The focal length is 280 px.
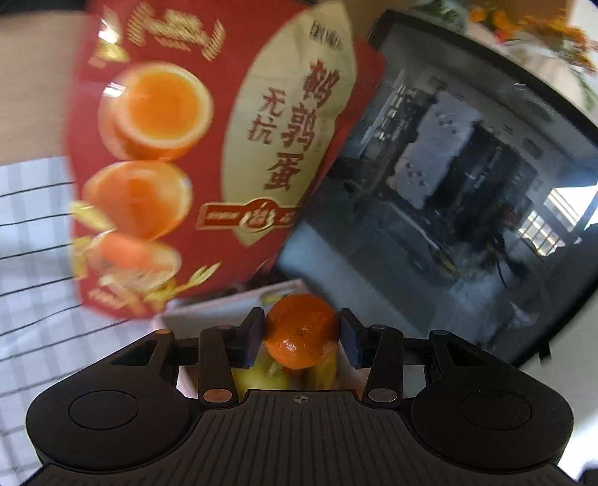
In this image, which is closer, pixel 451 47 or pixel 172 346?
pixel 172 346

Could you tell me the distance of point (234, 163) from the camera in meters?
0.219

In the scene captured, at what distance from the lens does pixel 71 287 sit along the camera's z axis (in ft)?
0.763

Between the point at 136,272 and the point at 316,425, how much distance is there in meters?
0.236

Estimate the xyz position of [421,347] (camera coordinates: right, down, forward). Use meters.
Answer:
(0.042, 0.035, 0.086)

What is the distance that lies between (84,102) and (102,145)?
3.7cm

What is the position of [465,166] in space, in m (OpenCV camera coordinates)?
(0.197, -0.094, 0.279)

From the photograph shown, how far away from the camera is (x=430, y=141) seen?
261 millimetres

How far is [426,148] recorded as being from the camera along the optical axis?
0.873 ft

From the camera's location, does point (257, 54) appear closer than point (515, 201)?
Yes

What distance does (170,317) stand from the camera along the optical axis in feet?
0.792

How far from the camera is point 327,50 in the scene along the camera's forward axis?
0.207 m

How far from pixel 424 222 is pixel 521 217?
0.159 m

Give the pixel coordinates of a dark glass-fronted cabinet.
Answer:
[449, 194]

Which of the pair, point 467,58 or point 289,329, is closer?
point 289,329

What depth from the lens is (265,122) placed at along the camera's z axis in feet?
0.699

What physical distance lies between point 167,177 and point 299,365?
164mm

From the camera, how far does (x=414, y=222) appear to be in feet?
1.063
